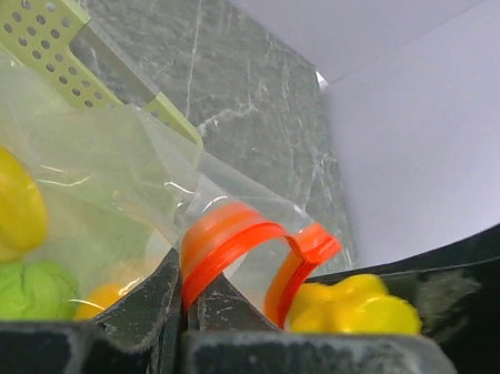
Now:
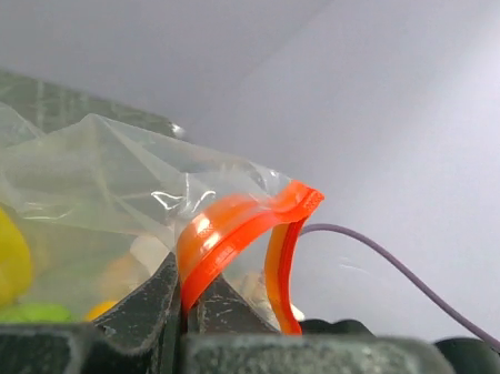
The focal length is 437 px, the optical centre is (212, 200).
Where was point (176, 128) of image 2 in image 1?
[320, 78]
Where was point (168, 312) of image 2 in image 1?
on the gripper
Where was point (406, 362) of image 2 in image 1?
on the gripper
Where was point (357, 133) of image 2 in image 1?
out of view
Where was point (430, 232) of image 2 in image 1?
out of view
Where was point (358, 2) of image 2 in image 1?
out of view
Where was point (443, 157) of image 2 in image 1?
out of view
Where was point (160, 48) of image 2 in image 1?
out of view
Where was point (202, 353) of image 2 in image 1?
on the gripper
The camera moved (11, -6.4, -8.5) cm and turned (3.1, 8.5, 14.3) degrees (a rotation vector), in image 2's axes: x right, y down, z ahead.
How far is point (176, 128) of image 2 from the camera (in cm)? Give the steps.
Match in image 1: (320, 78)
Lens distortion: small
Corrected for the turn = (320, 78) rotated by (-3.1, -8.5, -14.3) degrees = (224, 91)
Disparity in x = 224 - 176 = 48 px
Pixels from centre = 224 - 212 = 12 px
Depth = (focal length × move right - pixels from centre × move ahead) / disparity = (437 × 11 - 12 × (-8.5)) / 48 = (4807 - (-102)) / 48 = 4909 / 48 = 102.3 cm
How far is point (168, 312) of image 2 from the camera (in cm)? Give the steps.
Match in image 1: it moves with the camera, so can't triangulate
Depth by eye ≈ 8.7 cm
